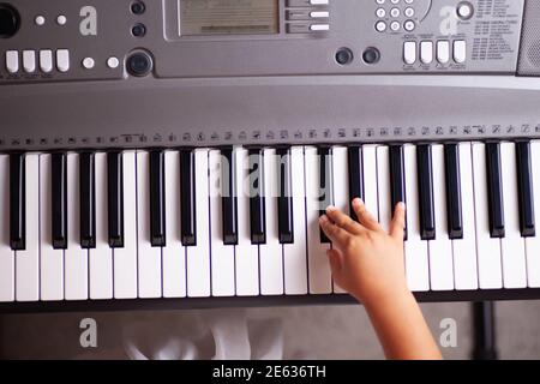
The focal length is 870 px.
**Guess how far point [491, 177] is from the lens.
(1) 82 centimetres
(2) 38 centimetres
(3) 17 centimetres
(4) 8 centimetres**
(1)

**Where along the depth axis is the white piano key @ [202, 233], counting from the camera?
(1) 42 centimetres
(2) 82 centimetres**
(2)

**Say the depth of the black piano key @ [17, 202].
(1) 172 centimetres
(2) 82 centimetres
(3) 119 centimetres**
(2)

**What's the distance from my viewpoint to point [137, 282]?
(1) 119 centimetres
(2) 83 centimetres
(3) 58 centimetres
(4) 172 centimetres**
(2)

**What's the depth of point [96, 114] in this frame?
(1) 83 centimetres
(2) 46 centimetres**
(1)

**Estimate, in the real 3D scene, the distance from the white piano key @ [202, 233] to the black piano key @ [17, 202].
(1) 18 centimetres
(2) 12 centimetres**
(1)

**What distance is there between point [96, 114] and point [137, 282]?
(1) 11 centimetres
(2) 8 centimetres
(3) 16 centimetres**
(3)

